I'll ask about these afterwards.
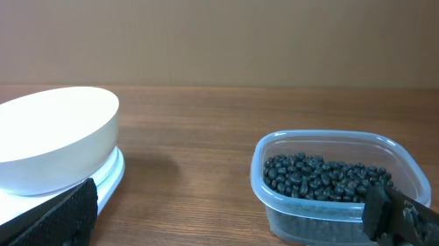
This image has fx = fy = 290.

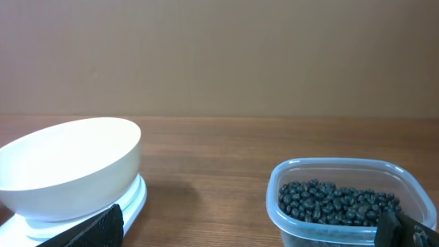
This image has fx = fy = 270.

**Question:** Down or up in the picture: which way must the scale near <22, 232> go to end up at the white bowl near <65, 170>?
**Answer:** up

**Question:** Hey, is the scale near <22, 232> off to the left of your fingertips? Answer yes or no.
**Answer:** yes

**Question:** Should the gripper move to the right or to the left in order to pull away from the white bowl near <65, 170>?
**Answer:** right

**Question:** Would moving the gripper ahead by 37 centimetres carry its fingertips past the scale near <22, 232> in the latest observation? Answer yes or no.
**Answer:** yes

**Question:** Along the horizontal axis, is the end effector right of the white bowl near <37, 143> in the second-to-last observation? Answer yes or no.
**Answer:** yes

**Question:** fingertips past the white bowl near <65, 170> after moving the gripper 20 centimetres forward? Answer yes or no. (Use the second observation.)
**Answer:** no

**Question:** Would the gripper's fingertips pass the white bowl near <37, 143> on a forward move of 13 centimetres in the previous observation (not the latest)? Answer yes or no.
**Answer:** no

